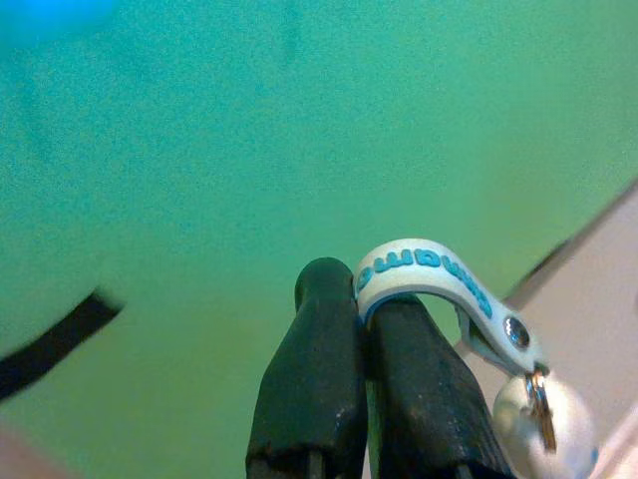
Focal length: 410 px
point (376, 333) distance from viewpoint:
72 millimeters
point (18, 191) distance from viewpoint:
151 millimeters
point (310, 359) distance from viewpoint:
63 millimeters
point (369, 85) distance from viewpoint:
221 millimeters
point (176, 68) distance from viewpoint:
167 millimeters
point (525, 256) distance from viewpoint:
381 millimeters
